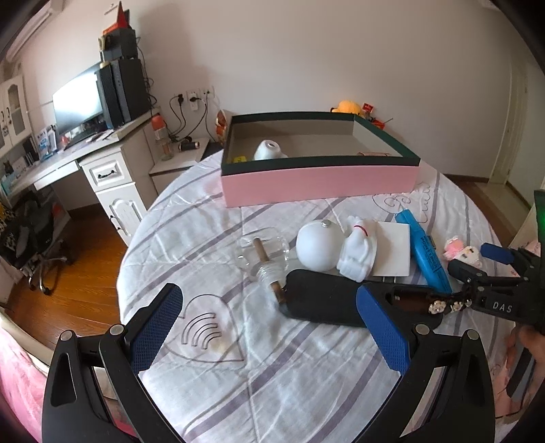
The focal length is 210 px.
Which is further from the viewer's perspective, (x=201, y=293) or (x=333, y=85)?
(x=333, y=85)

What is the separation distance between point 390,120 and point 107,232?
2.302 m

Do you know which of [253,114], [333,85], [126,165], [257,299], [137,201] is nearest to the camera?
[257,299]

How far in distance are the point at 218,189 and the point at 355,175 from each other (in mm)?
183

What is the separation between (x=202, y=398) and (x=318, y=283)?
126 mm

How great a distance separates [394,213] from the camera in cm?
23.3

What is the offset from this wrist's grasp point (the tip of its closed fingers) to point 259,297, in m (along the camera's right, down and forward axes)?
(-0.006, 0.024, 0.033)

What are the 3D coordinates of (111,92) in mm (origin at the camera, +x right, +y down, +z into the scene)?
(-775, -655, 668)

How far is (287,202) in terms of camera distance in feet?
0.837

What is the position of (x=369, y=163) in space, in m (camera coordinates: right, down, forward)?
(0.126, -0.075, 0.231)

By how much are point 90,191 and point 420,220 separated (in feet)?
7.004

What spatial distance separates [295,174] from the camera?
0.768 ft

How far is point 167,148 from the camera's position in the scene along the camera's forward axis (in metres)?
1.011

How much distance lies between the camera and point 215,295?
16.5cm

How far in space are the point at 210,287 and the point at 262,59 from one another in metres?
1.273

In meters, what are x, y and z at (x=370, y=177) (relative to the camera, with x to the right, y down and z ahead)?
(0.133, -0.060, 0.244)

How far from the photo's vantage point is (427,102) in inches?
42.96

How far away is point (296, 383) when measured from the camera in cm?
11.0

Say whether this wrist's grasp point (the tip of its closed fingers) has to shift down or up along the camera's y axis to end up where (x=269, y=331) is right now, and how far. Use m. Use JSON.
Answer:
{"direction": "down", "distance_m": 0.045}

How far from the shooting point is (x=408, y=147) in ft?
4.520

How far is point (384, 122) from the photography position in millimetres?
1242

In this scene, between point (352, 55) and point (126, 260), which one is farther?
point (352, 55)

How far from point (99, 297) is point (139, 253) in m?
1.148

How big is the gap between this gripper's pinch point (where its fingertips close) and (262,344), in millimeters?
52

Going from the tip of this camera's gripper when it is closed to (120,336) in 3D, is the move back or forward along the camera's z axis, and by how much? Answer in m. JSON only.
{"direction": "back", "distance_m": 0.073}

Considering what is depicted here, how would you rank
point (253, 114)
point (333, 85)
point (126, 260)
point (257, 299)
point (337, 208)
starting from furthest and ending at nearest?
point (333, 85), point (253, 114), point (337, 208), point (126, 260), point (257, 299)

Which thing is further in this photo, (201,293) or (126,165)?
(126,165)
